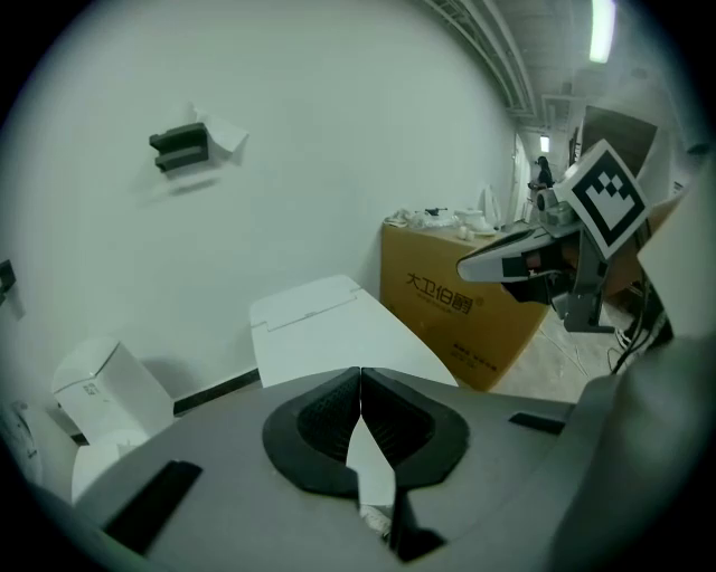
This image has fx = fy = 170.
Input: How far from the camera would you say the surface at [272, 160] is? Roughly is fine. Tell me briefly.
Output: That's 480mm.
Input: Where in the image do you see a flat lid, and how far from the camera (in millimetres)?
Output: [336, 340], 448mm
